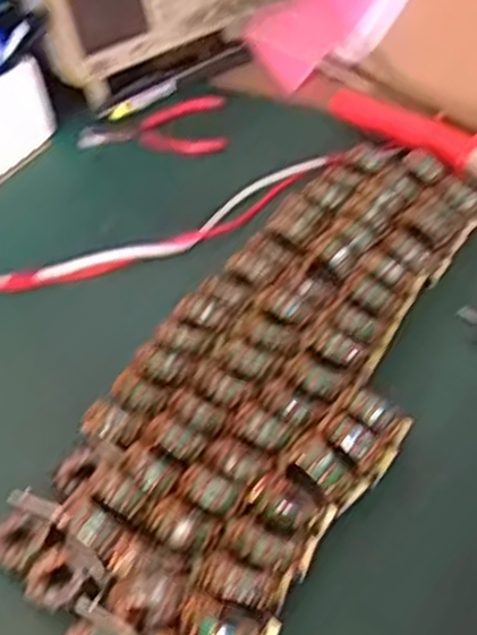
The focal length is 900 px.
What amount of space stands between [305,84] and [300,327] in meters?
0.287

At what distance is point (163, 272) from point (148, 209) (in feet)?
0.294

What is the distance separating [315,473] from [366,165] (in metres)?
0.283

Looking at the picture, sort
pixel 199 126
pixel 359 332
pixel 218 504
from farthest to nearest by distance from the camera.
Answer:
pixel 199 126 > pixel 359 332 > pixel 218 504

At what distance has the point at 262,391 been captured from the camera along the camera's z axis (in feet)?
1.670

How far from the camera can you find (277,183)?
695 mm

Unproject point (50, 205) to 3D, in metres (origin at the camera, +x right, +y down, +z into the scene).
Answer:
(-0.149, -0.088, 0.735)

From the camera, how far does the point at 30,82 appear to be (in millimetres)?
770

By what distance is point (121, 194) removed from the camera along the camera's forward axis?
0.748 metres

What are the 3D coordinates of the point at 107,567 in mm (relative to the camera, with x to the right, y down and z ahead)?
(-65, 124, 441)

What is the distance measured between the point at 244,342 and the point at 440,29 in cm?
99.7

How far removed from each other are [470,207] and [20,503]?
358 millimetres

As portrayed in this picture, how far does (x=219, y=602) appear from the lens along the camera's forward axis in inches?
16.22

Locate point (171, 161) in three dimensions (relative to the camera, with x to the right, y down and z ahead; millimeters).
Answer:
(-55, -129, 766)

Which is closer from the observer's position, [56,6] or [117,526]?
[117,526]

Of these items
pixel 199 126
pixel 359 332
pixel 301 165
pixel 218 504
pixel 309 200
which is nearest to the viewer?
pixel 218 504

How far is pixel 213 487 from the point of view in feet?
1.492

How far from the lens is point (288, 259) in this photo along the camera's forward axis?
0.602m

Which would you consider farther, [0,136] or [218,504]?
[0,136]

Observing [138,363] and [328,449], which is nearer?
[328,449]

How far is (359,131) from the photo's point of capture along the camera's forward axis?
0.737 metres

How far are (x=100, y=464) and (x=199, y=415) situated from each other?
0.210 ft

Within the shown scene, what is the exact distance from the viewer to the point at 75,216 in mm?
739
